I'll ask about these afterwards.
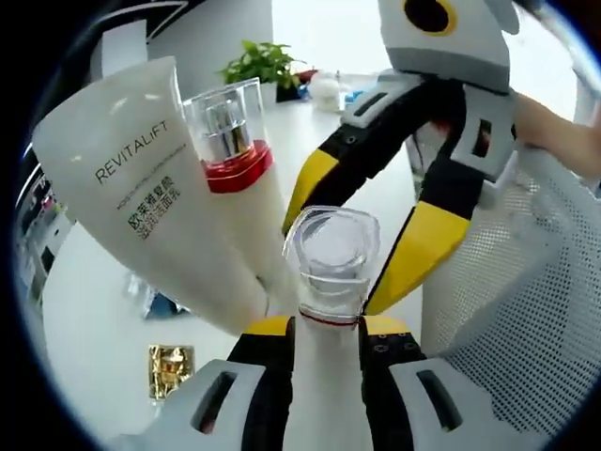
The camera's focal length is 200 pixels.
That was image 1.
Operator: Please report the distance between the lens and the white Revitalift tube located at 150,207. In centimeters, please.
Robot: 4.3
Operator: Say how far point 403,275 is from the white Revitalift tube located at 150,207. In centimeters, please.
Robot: 8.4
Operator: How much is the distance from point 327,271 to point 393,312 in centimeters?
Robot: 11.4
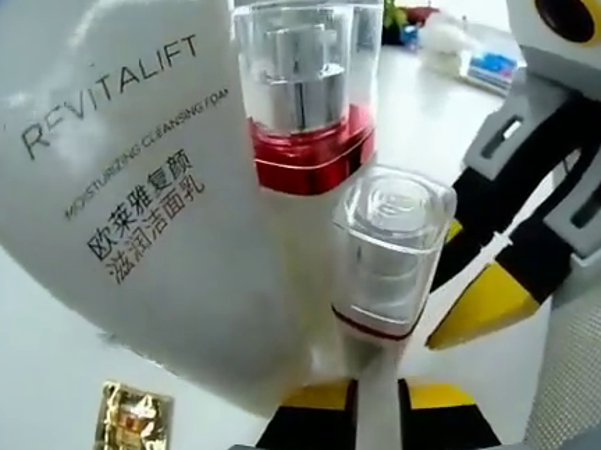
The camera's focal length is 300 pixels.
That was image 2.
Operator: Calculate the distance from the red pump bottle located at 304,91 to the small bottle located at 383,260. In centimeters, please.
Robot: 4.3
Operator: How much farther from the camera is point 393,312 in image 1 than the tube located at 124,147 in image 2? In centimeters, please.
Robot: 11.9
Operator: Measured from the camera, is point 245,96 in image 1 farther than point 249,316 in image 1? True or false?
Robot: false
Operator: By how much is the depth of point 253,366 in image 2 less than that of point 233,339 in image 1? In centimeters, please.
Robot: 6.9
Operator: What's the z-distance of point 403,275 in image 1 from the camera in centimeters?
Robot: 6.2
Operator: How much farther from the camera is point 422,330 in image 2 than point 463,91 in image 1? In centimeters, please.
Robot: 9.5
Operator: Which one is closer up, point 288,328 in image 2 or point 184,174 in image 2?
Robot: point 184,174 in image 2
